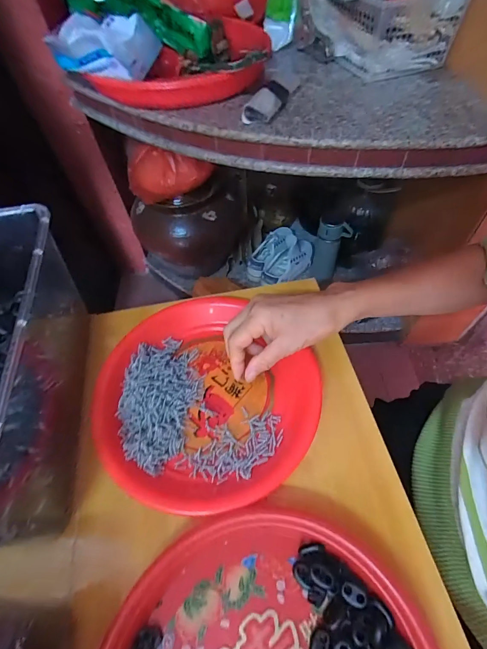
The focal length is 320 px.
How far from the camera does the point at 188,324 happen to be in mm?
405

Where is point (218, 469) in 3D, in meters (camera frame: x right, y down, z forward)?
(-0.023, 0.139, 0.313)

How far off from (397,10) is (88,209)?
0.854 meters

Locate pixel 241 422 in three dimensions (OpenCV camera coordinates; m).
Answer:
(-0.001, 0.101, 0.337)

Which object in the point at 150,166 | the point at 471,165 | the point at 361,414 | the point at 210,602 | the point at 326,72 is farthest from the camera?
the point at 150,166

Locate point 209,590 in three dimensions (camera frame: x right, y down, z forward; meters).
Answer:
(-0.027, 0.216, 0.266)

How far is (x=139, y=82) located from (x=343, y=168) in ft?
1.122

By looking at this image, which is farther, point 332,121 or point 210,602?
point 332,121

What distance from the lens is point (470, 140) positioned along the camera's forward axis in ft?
1.536

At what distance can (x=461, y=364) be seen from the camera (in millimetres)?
892

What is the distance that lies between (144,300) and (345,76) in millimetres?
908

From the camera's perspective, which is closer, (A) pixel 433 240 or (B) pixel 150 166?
(B) pixel 150 166

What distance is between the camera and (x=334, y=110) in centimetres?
52.5

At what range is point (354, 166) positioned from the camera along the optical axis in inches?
20.26

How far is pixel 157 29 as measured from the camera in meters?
0.586

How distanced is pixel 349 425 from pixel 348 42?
65.8 cm

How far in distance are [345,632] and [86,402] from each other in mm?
334

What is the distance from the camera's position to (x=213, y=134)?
20.80 inches

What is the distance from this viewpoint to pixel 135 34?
474mm

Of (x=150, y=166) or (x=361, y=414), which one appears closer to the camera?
(x=361, y=414)

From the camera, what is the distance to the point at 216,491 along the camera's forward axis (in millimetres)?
294

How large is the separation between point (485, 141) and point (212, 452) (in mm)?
586

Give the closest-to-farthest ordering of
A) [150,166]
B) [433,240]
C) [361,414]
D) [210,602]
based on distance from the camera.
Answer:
1. [210,602]
2. [361,414]
3. [150,166]
4. [433,240]
